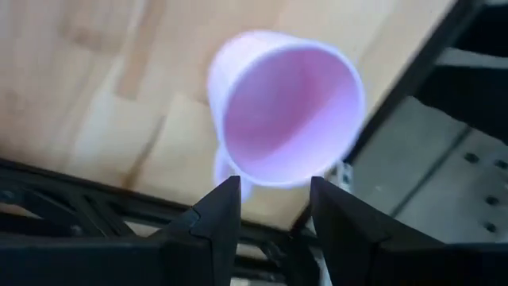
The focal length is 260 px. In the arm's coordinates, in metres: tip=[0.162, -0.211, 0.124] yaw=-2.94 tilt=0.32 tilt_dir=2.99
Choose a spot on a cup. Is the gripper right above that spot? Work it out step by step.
Cup: pixel (286, 107)
Where the gripper would land: (222, 102)
Offset right in the picture ≈ 0.056 m
Offset up in the picture ≈ -0.006 m
Picture right, in the arm's axes = (cos(yaw), sin(yaw)) = (cos(-2.94), sin(-2.94)) = (-0.980, -0.200)
Picture up, in the arm's axes = (-sin(yaw), cos(yaw)) = (0.200, -0.980)
Move = offset right × picture right + offset up × picture up = 0.056 × (-0.980, -0.200) + (-0.006) × (0.200, -0.980) = (-0.056, -0.005) m
Goal = tip + move = (0.162, -0.211) + (-0.056, -0.005) = (0.106, -0.216) m
Distance to move = √((-0.056)² + (-0.005)²) = 0.056 m
Lined up (within 0.02 m)? 0.056 ≥ 0.02, so no
